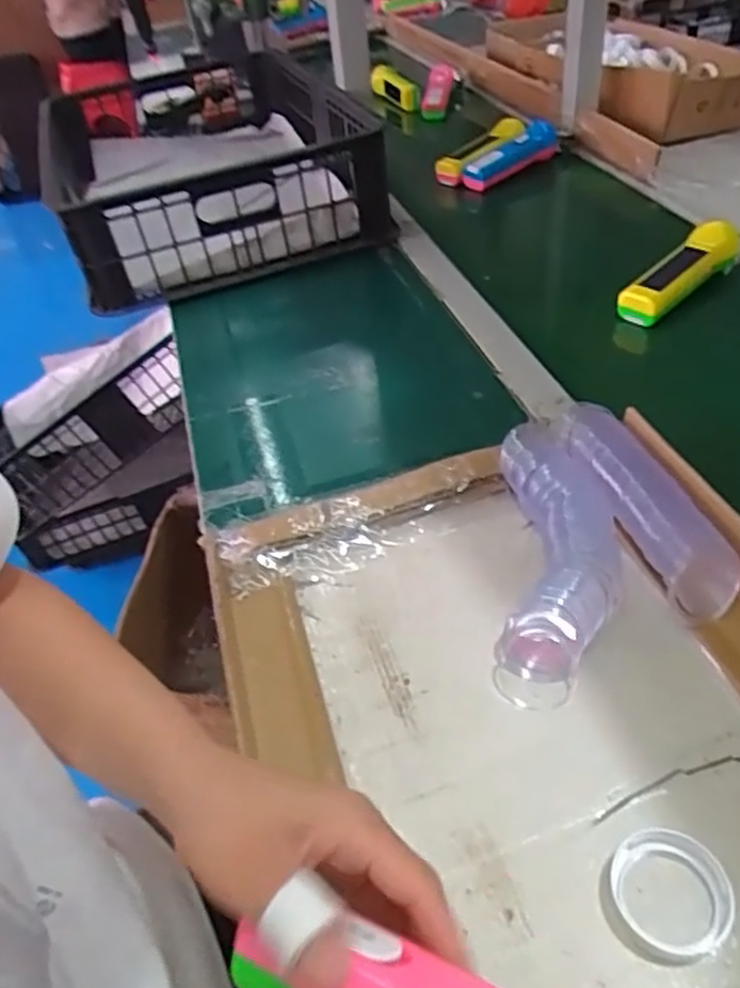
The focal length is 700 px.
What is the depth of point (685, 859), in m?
0.33
